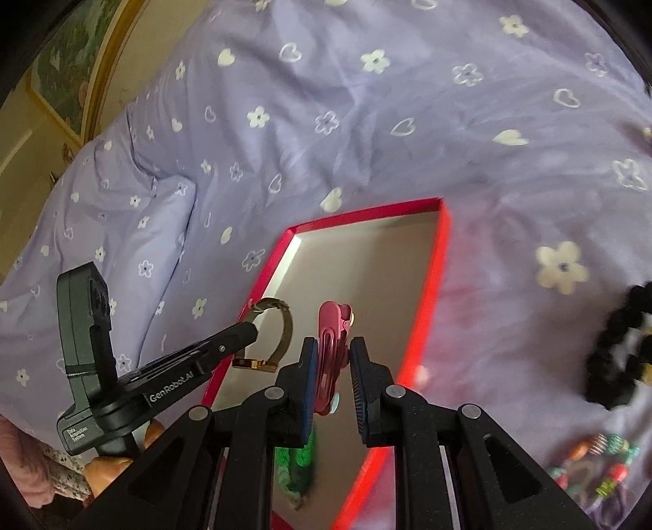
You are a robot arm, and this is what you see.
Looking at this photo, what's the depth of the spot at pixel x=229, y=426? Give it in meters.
~0.065 m.
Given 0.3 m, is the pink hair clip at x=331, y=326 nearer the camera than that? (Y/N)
Y.
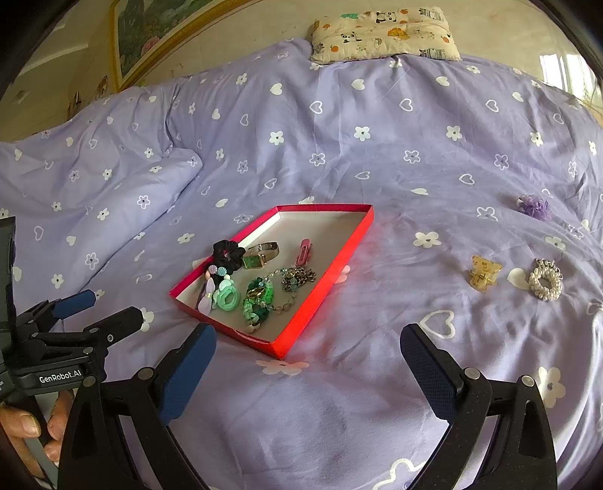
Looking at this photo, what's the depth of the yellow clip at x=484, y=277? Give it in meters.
~0.204 m.
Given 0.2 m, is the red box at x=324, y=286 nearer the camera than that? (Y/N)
N.
